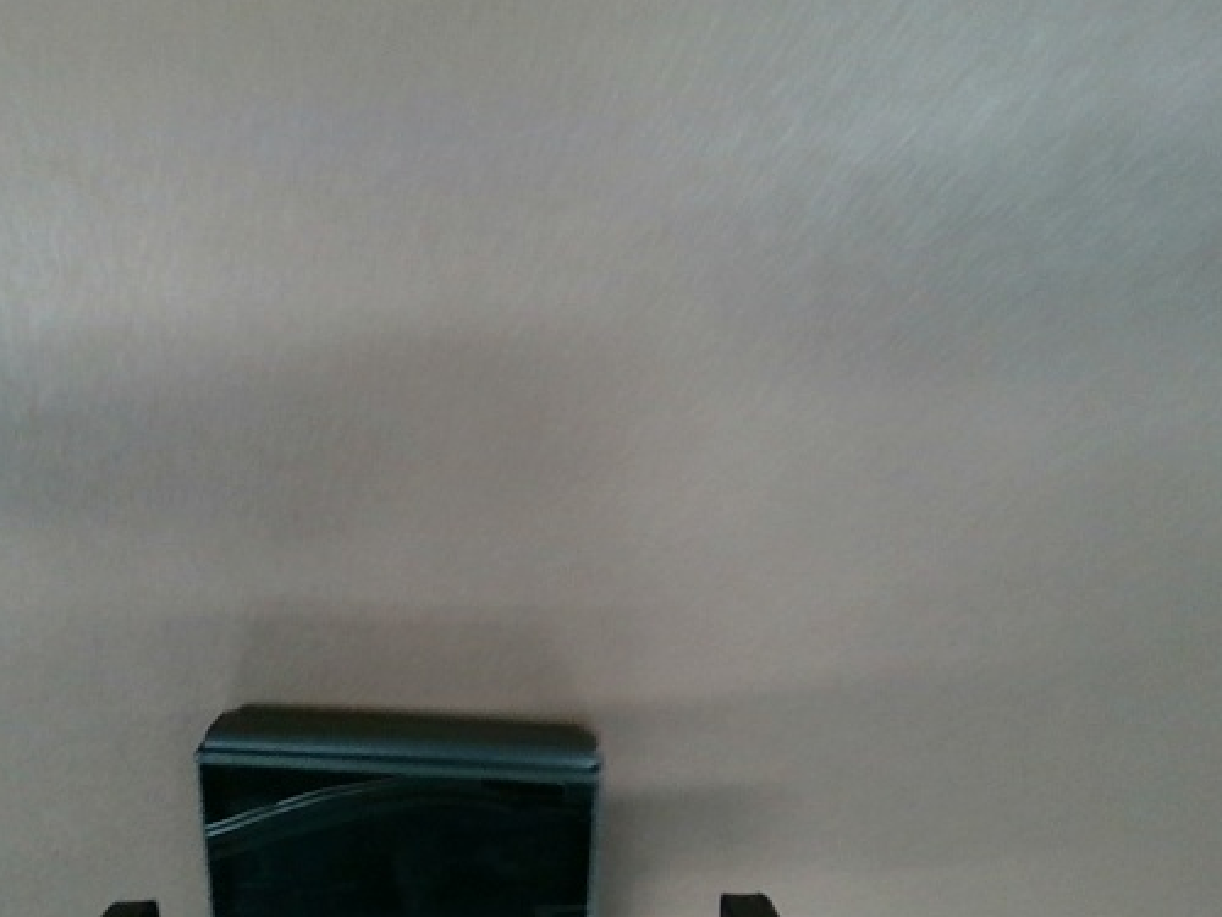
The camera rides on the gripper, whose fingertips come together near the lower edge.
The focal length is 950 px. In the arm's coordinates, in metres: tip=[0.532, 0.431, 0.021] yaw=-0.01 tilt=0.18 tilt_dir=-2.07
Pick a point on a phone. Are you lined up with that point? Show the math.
Phone: at (397, 859)
Going straight down, the gripper lands at: (446, 897)
Offset right in the image ≈ -0.009 m
Offset up in the image ≈ 0.008 m
Image right, in the arm's axes = (cos(yaw), sin(yaw)) = (cos(-0.01), sin(-0.01)) = (1.000, -0.010)
Image up, in the arm's axes = (-sin(yaw), cos(yaw)) = (0.010, 1.000)
Move = offset right × image right + offset up × image up = -0.009 × (1.000, -0.010) + 0.008 × (0.010, 1.000) = (-0.009, 0.008) m
New position = tip + move = (0.532, 0.431) + (-0.009, 0.008) = (0.523, 0.439) m
Distance to move = √((-0.009)² + 0.008²) = 0.012 m
Lined up (within 0.02 m)? 0.012 < 0.02, so yes
